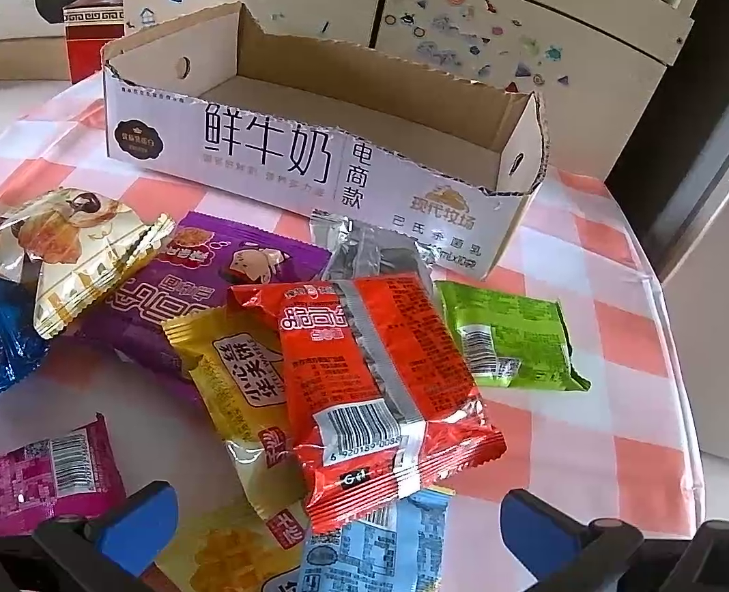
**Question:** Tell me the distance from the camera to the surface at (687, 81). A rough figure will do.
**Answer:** Approximately 458 millimeters

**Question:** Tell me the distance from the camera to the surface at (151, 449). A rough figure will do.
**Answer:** Approximately 205 millimeters

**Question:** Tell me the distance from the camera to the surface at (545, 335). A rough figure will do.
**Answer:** Approximately 278 millimeters

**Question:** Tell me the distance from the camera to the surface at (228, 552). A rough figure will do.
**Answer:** Approximately 171 millimeters

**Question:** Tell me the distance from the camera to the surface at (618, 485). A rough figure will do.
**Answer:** Approximately 235 millimeters

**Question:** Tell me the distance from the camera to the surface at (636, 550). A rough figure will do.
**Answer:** Approximately 73 millimeters

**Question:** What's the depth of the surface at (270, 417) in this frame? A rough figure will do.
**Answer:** Approximately 186 millimeters

